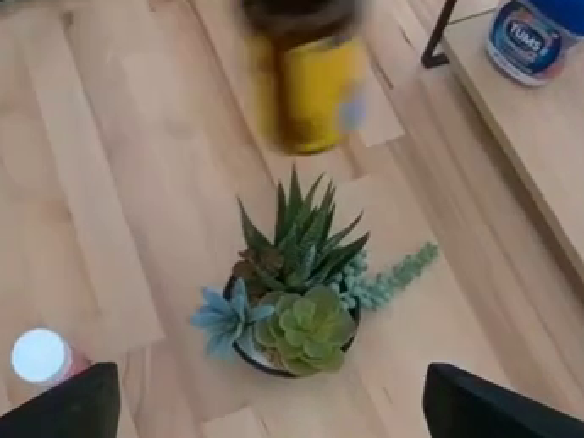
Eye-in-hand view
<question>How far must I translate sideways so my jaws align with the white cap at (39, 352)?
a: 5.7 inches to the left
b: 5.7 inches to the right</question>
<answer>a</answer>
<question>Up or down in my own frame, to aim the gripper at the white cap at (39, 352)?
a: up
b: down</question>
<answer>b</answer>
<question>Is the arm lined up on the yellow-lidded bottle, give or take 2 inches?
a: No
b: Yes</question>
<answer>a</answer>
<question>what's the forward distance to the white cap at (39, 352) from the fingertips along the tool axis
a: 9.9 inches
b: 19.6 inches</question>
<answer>a</answer>
